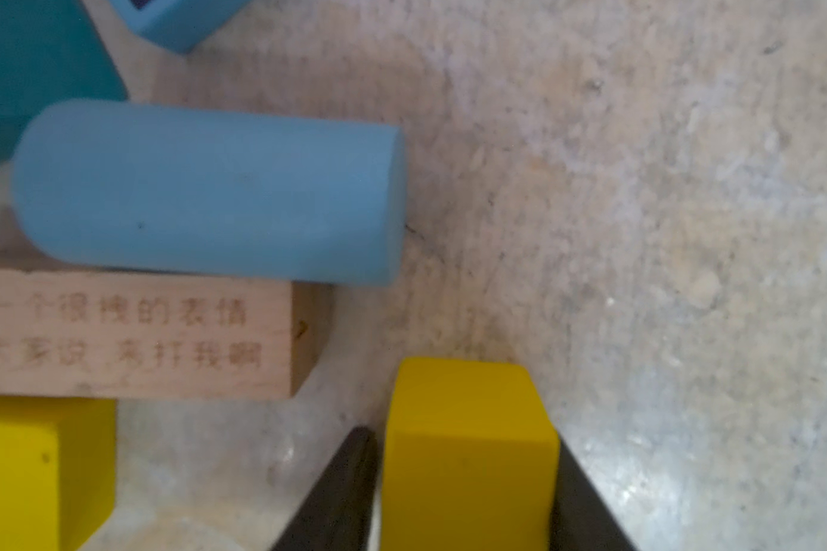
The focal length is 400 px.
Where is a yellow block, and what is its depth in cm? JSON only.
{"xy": [473, 439], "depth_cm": 7.1}
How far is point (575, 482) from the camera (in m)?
0.075
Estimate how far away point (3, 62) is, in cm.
7.7
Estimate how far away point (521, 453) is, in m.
0.071
